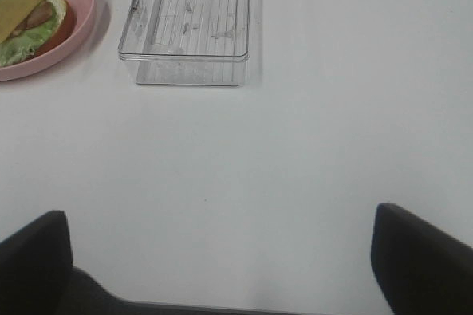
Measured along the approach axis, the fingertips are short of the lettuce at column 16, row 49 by 0.345m.
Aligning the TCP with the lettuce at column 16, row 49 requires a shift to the left.
